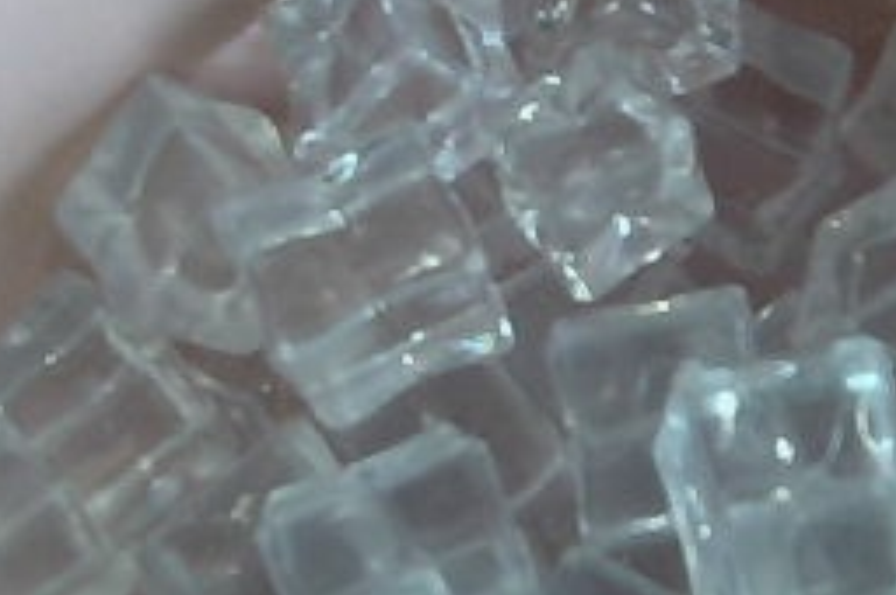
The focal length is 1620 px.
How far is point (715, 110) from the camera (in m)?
0.185
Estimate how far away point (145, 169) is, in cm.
18.5
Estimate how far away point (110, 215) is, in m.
0.186
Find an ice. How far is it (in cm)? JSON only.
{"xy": [176, 145], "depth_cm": 18.4}
